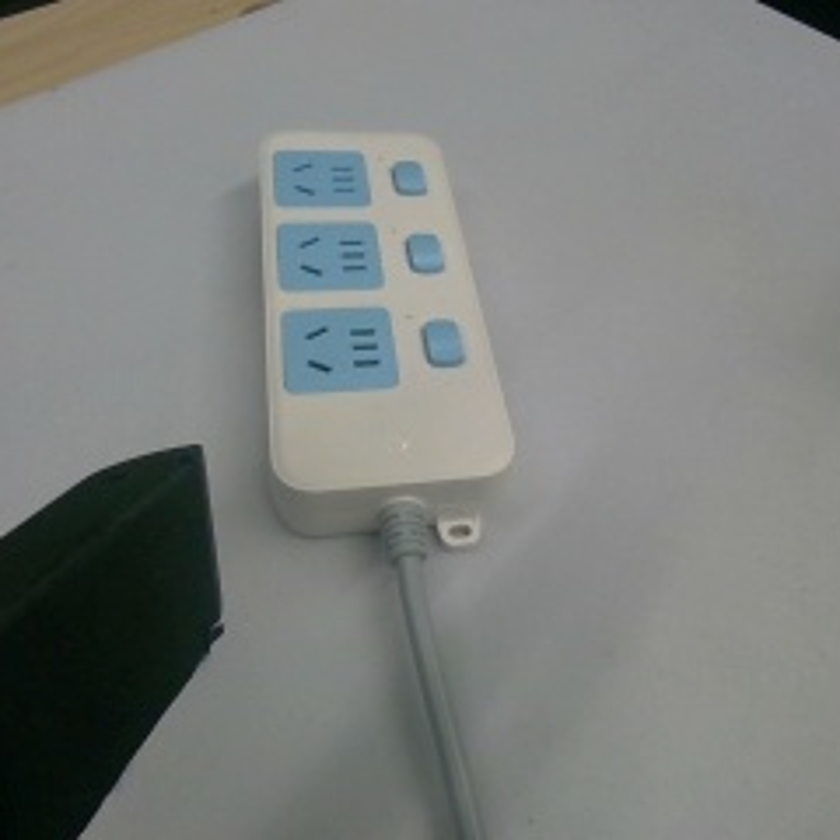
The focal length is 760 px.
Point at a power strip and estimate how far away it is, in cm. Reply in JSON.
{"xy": [386, 418], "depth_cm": 22.7}
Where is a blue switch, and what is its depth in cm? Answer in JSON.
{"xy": [407, 176], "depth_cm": 29.0}
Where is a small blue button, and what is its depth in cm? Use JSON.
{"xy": [439, 334], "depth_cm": 24.8}
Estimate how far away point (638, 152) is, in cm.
38.1
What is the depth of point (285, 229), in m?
0.265
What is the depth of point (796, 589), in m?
0.251
